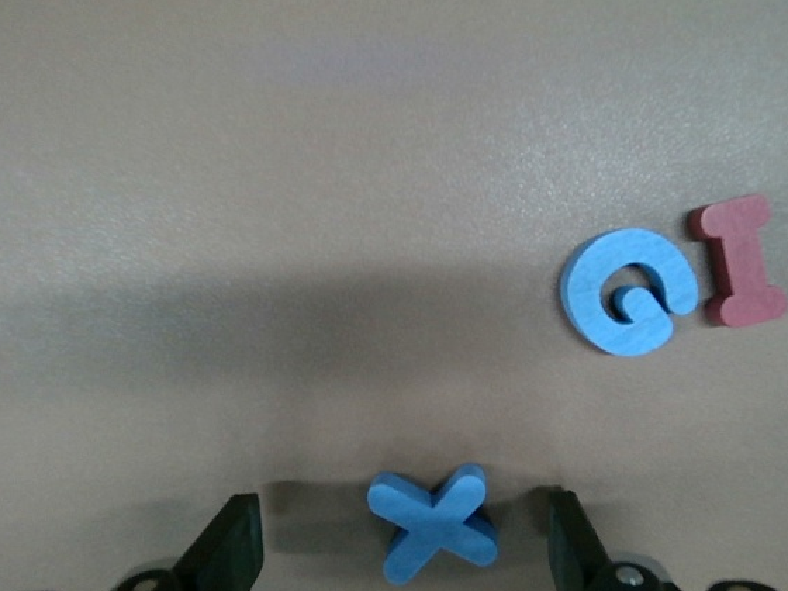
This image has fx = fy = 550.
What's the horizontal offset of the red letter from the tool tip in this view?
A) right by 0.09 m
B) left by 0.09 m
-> A
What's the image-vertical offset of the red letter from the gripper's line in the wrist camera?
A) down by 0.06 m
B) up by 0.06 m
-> B
